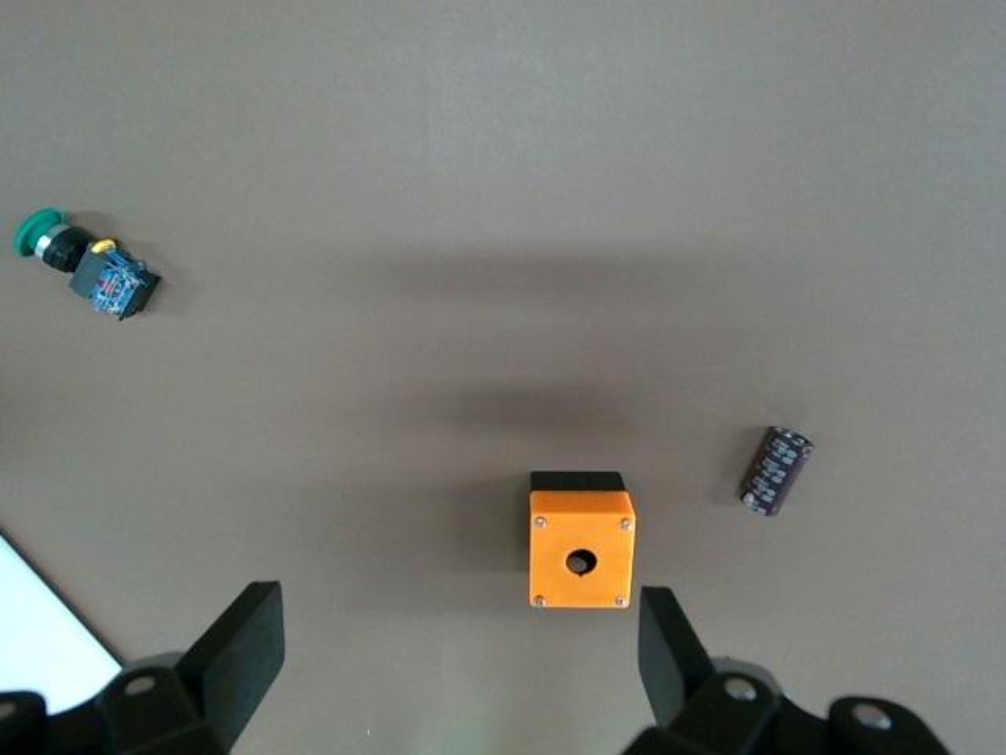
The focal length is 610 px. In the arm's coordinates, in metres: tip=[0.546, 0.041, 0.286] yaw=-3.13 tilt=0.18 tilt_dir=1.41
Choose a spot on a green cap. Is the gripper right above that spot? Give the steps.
Green cap: at (36, 227)
Spot straight below the gripper: (500, 346)
Error right in the image ~ -0.300 m
Error up in the image ~ 0.087 m
Image right, in the arm's axes = (cos(yaw), sin(yaw)) = (cos(-3.13), sin(-3.13)) = (-1.000, -0.012)
Image up, in the arm's axes = (-sin(yaw), cos(yaw)) = (0.012, -1.000)
Move = error right * image right + error up * image up = -0.300 * (-1.000, -0.012) + 0.087 * (0.012, -1.000) = (0.301, -0.083) m
Goal = tip + move = (0.546, 0.041) + (0.301, -0.083) = (0.847, -0.042) m
Length of the move = sqrt(0.301**2 + (-0.083)**2) = 0.312 m
Lined up (within 0.02 m)? 0.312 >= 0.02, so no
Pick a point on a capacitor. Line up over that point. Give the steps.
Capacitor: at (783, 452)
Spot straight below the gripper: (500, 346)
Error right in the image ~ 0.203 m
Error up in the image ~ -0.074 m
Image right, in the arm's axes = (cos(yaw), sin(yaw)) = (cos(-3.13), sin(-3.13)) = (-1.000, -0.012)
Image up, in the arm's axes = (-sin(yaw), cos(yaw)) = (0.012, -1.000)
Move = error right * image right + error up * image up = 0.203 * (-1.000, -0.012) + (-0.074) * (0.012, -1.000) = (-0.204, 0.072) m
Goal = tip + move = (0.546, 0.041) + (-0.204, 0.072) = (0.342, 0.113) m
Length of the move = sqrt((-0.204)**2 + 0.072**2) = 0.216 m
Lined up before moving (within 0.02 m)? 0.216 >= 0.02, so no
